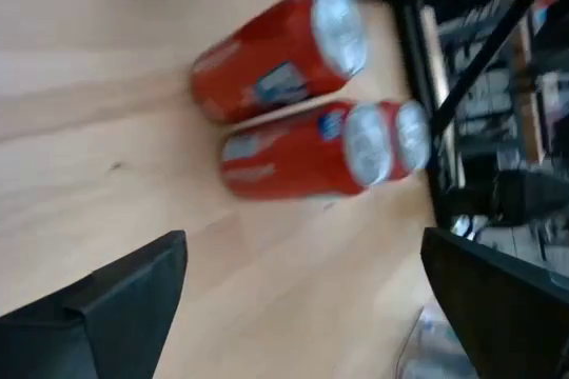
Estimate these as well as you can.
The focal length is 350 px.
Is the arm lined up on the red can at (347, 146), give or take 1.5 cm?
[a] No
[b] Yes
[a]
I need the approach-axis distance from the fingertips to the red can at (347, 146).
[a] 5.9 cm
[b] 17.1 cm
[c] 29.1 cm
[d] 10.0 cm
[d]
